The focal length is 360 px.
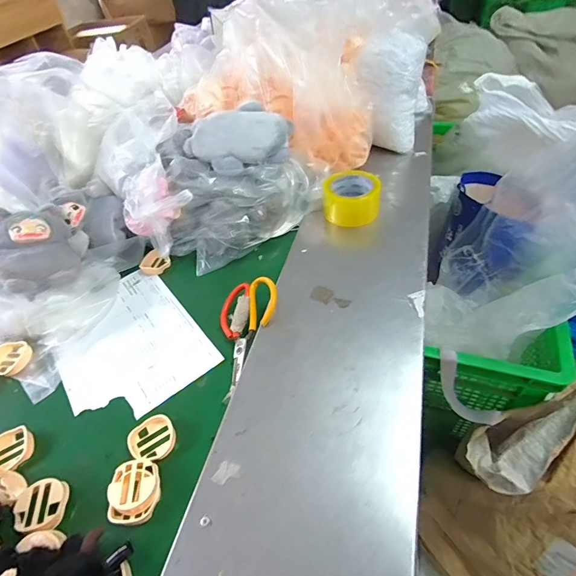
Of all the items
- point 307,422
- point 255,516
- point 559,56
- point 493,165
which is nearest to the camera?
point 255,516

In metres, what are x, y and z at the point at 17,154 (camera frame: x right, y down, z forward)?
(-0.543, -0.268, 0.730)

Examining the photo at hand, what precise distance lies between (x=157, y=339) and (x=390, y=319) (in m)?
0.375

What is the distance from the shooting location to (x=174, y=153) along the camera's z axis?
0.737 meters

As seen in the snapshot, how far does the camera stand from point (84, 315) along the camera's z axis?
61.4 cm

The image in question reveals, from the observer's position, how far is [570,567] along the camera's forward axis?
64.2cm

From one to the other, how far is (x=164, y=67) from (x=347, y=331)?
0.844 metres

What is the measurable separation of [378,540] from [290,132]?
2.239 feet

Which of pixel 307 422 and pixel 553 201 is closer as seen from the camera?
pixel 307 422

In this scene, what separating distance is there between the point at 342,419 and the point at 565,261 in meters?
0.599

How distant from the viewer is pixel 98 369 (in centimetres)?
56.4

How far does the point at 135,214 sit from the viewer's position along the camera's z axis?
0.645m

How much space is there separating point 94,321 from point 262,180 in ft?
1.287

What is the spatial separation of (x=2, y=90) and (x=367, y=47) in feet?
2.485

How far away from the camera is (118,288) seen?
0.688 m

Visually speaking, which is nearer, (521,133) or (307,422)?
(307,422)

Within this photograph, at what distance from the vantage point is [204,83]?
835mm

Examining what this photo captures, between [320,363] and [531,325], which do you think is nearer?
[320,363]

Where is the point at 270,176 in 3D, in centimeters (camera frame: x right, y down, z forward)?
(-3.3, -21.7, 70.3)

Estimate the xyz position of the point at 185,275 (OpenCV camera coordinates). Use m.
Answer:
(-0.196, -0.025, 0.696)

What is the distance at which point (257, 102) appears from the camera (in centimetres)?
73.4

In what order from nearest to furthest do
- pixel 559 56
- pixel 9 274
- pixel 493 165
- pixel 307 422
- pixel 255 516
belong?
pixel 255 516, pixel 307 422, pixel 9 274, pixel 493 165, pixel 559 56

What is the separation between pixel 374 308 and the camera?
1.848ft
